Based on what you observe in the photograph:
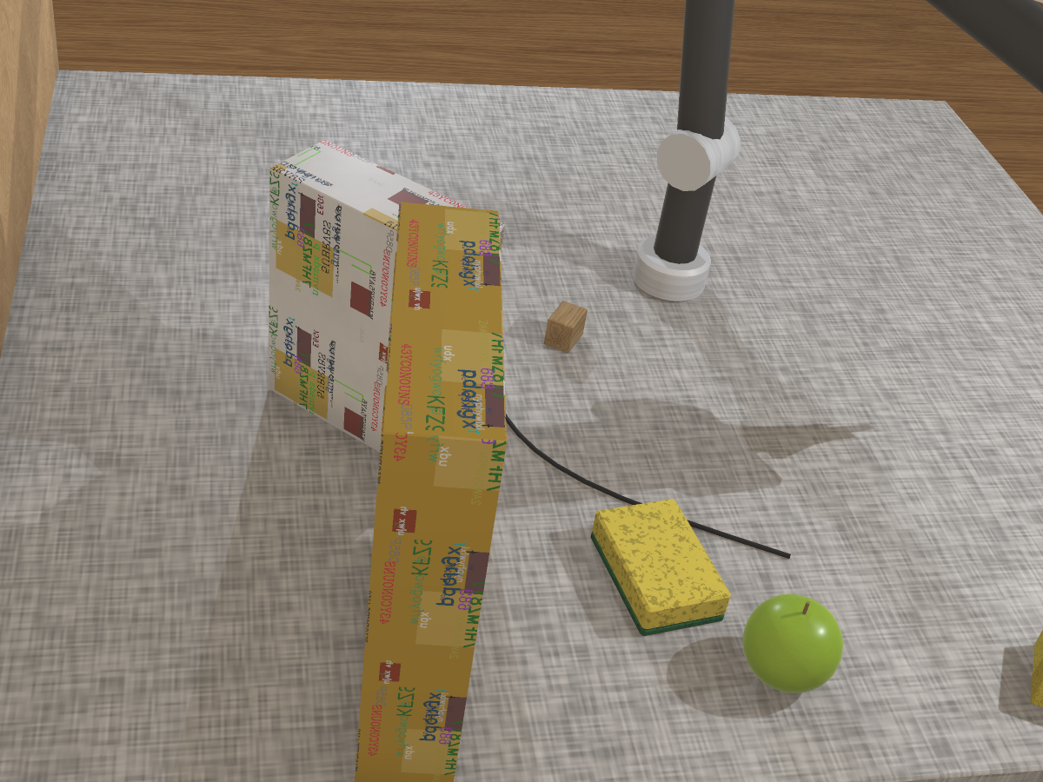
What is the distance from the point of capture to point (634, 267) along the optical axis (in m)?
1.229

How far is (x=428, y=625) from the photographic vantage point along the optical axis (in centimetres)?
69.2

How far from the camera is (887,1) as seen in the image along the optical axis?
3.707m

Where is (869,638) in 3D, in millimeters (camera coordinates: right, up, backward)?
(242, -172, -925)

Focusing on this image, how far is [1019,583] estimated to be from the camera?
0.986m

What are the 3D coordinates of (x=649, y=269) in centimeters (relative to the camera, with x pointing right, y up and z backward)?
(11.6, 10.9, -120.0)

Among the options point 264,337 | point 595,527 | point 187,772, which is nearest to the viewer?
point 187,772

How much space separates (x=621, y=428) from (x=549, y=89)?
0.586 meters

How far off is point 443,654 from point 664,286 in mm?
572

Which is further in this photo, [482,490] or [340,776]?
[340,776]

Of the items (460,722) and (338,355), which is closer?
(460,722)

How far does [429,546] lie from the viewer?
25.81 inches

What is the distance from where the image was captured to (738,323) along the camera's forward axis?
1201 mm

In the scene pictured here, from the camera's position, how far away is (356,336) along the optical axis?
3.146 feet

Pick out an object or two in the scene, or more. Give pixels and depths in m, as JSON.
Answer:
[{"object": "block", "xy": [565, 327], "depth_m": 1.120}]

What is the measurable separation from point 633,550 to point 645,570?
0.064 ft

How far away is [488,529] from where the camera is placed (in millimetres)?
649

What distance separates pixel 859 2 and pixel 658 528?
3087mm
